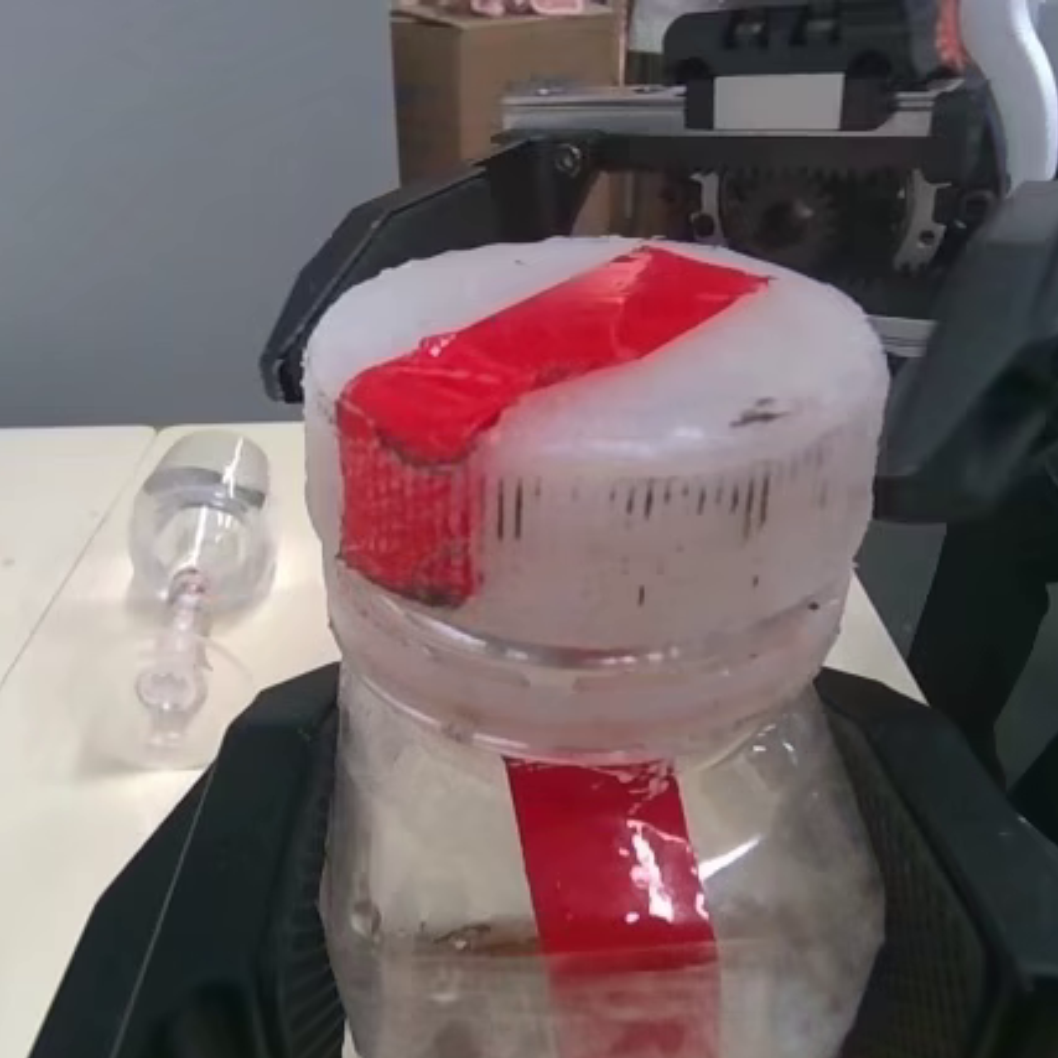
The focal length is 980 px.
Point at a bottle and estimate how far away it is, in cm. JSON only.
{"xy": [593, 452], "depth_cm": 5.6}
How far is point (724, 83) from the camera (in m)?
0.14
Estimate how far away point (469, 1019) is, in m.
0.07
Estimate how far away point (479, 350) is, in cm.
6.5
